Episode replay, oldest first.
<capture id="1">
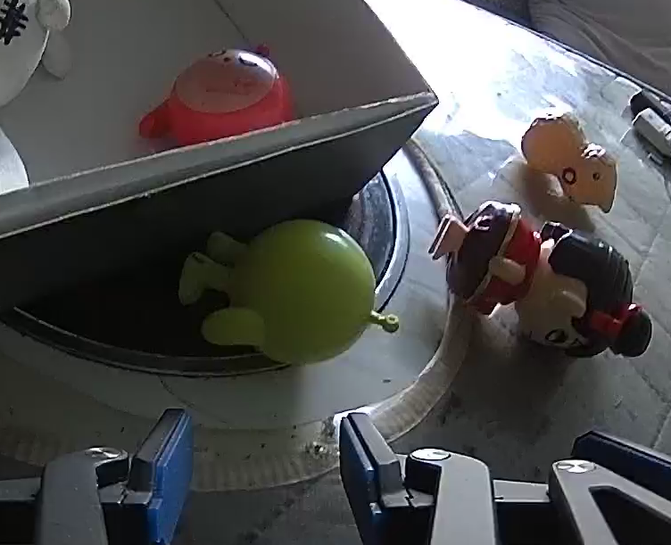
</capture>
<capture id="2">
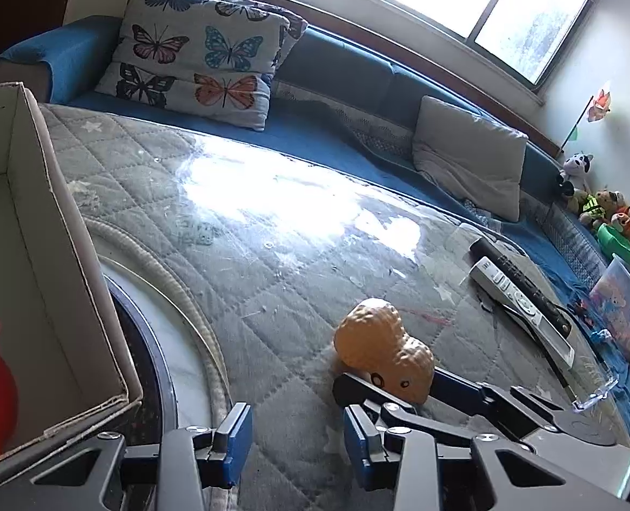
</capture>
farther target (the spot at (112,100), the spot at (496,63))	spot at (496,63)
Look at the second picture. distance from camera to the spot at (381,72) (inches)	64.2
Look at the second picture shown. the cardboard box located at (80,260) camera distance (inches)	5.1
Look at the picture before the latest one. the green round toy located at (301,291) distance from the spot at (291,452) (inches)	2.0
